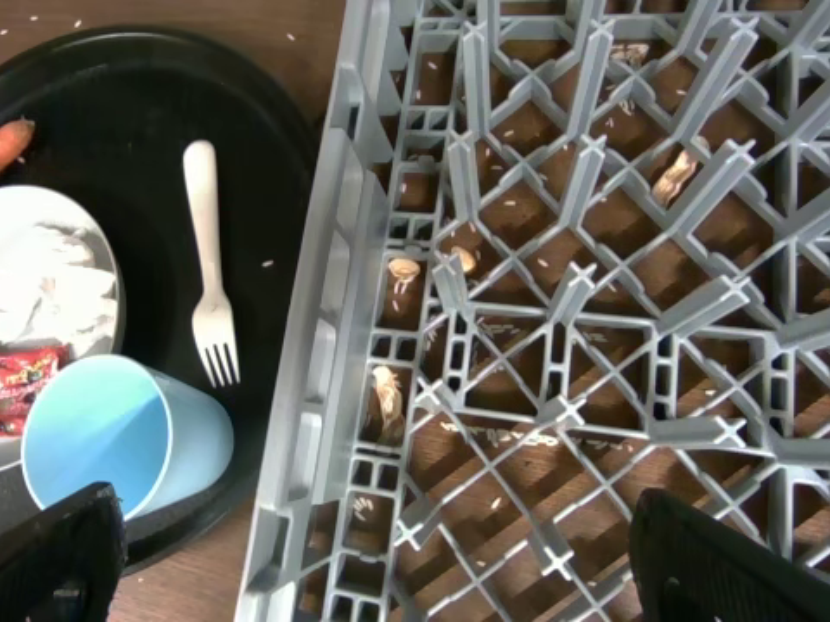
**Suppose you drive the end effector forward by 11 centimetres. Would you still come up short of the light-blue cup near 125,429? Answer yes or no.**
yes

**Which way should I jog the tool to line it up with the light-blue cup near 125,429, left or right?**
Going by the photo, left.

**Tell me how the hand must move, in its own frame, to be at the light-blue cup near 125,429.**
It's 13.5 centimetres left, 11.6 centimetres down and 18.0 centimetres forward in the gripper's frame.

